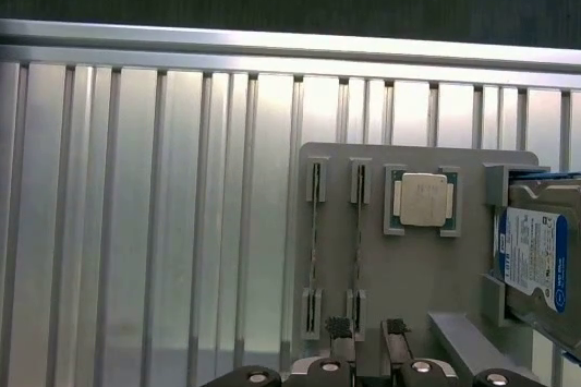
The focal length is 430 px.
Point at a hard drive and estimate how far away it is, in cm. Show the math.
Pixel: (570, 278)
Opposite edges: (567, 179), (567, 351)
Apparent size = 351 - 179 = 172 px
Actual size ≈ 10.1 cm
Depth = focal length × actual size / apparent size = 430 × 10.1 / 172 = 25.2 cm
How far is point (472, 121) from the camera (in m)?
0.38
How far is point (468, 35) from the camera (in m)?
1.26
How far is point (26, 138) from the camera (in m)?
0.37
